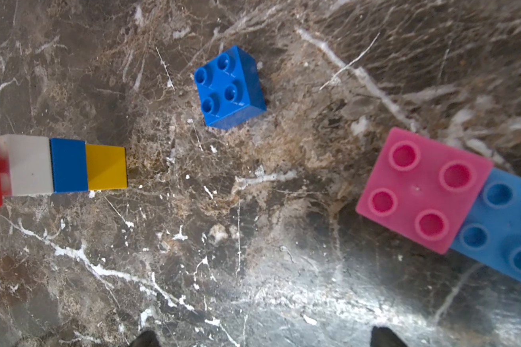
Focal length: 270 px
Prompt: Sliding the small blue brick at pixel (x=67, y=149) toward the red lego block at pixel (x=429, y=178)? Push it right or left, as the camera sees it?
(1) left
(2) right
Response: (2) right

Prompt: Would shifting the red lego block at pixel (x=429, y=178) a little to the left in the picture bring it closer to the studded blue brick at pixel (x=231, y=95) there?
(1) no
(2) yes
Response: (2) yes

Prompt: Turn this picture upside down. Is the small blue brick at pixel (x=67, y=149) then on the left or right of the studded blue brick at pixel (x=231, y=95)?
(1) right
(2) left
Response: (1) right

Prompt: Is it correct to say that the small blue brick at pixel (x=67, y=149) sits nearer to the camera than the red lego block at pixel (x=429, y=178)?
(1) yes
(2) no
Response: (2) no

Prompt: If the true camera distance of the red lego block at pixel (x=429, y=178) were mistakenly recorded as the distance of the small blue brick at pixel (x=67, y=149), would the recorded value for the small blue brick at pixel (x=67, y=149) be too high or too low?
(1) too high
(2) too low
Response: (2) too low

